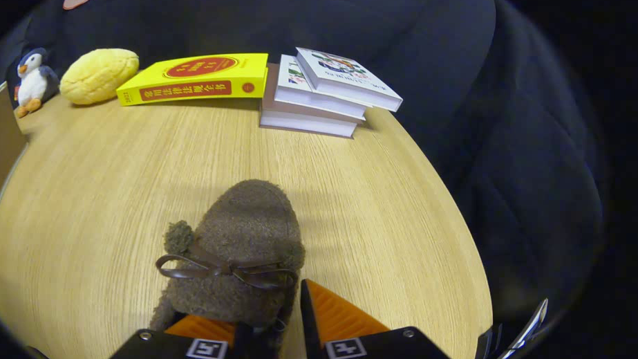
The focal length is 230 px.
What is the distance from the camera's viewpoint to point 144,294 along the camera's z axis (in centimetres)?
11.5

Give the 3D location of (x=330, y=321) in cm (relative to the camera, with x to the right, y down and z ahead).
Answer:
(0.9, 7.5, 8.6)

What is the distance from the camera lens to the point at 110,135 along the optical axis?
0.715ft

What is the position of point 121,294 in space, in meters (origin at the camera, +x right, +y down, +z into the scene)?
(-0.152, 0.104, 0.104)

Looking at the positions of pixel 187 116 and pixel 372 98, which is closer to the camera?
pixel 187 116

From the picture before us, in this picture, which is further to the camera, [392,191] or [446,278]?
[392,191]

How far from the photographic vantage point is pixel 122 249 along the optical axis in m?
0.13

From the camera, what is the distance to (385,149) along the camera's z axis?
0.40 meters

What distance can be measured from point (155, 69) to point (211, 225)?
42.0 centimetres

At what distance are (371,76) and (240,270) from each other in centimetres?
44.4

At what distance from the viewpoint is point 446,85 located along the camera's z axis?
25.18 inches

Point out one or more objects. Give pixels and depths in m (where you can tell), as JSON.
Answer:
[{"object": "thin dark bow", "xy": [227, 271], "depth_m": 0.100}, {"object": "yellow book", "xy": [196, 79], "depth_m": 0.279}, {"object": "fuzzy brown shoe", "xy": [243, 249], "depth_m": 0.117}, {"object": "penguin toy", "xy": [32, 80]}, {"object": "light wooden table", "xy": [106, 197], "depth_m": 0.158}, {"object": "yellow bun-shaped plush", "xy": [98, 75]}]

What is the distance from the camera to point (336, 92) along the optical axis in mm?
333

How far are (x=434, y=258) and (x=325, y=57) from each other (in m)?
0.46

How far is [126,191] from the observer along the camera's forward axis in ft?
0.57

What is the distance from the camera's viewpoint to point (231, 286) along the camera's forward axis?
94 mm

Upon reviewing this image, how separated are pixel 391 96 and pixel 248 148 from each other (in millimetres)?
254

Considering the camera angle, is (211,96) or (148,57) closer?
(211,96)
